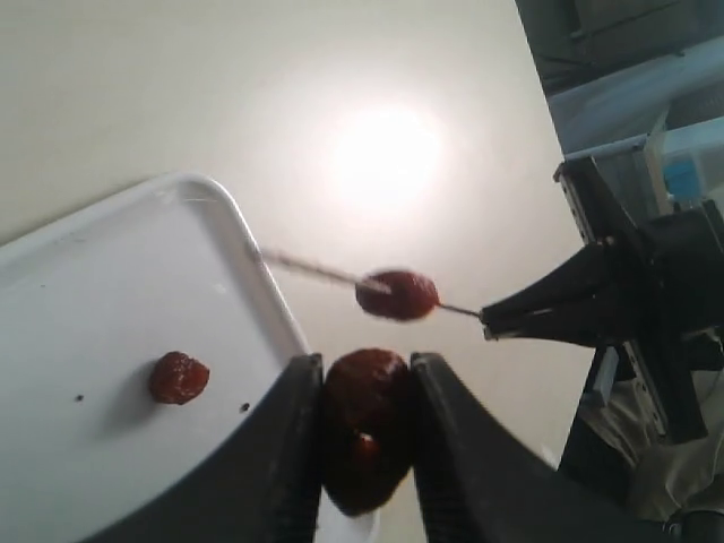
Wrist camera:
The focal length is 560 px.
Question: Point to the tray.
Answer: <113, 293>

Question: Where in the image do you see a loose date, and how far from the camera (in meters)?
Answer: <180, 378>, 0.25 m

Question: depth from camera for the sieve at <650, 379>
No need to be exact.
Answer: Not in frame

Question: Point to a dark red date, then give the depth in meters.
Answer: <364, 425>, 0.10 m

